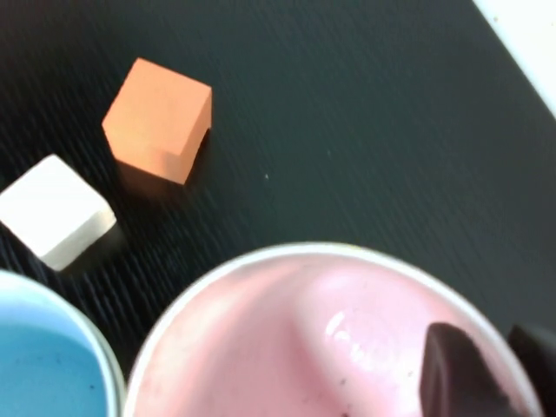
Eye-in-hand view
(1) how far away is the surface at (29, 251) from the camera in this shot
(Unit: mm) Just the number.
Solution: 244
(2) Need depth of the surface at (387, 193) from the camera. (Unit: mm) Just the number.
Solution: 275
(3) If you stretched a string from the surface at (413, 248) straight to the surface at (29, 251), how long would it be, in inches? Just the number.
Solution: 7.3
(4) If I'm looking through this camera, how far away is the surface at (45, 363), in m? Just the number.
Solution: 0.226
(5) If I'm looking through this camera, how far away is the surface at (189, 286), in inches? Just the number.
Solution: 9.8
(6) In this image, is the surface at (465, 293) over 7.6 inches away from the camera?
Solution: yes
